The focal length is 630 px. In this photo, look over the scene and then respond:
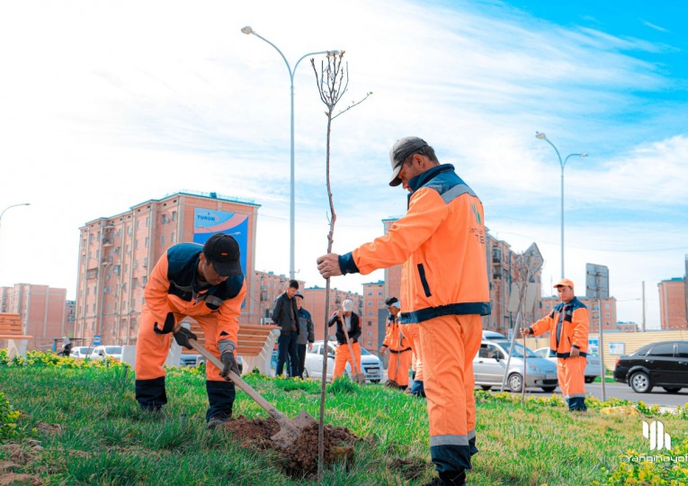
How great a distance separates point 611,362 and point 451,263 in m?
41.5

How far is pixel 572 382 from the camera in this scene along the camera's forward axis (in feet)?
29.7

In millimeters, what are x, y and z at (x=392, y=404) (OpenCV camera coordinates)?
(495, 1644, 6383)

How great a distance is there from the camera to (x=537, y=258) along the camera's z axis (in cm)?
1123

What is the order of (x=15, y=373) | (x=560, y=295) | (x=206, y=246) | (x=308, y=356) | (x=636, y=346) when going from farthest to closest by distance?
(x=636, y=346)
(x=308, y=356)
(x=560, y=295)
(x=15, y=373)
(x=206, y=246)

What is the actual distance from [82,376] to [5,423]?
3.43 meters

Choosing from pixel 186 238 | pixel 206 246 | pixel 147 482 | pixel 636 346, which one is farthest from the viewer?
pixel 186 238

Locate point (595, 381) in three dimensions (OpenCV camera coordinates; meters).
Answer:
(11.79, 6.46, 29.33)

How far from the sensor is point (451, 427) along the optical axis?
342 cm

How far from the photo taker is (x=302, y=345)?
13.6 meters

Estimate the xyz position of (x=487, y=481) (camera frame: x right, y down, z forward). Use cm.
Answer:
(87, 144, 379)

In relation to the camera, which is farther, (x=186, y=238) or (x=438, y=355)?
(x=186, y=238)

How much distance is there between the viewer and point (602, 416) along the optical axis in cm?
838

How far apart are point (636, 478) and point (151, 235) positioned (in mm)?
79646

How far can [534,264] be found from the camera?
36.4 ft

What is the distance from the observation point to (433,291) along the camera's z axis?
3.58m

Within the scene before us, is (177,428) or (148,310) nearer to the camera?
(177,428)

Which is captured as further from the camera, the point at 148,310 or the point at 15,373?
the point at 15,373

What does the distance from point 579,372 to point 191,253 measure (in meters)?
6.38

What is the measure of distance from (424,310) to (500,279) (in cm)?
7806

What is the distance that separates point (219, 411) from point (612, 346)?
39983 mm

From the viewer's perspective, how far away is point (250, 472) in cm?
326

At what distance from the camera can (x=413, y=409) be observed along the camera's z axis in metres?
6.16
